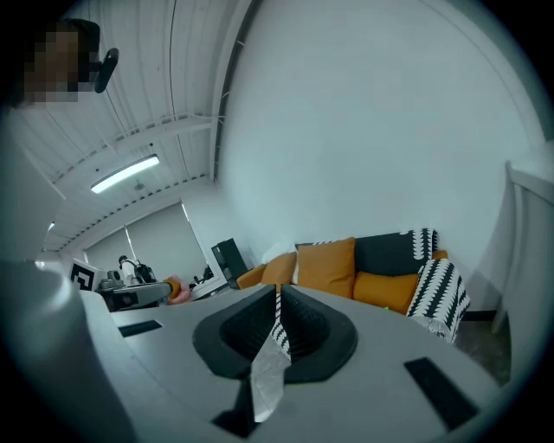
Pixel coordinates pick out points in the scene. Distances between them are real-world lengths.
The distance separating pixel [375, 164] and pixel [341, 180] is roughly 21 cm.
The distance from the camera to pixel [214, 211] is 307 cm.
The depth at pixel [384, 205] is 54 cm.
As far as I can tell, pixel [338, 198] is 75 cm from the camera.
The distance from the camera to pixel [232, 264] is 249 cm.
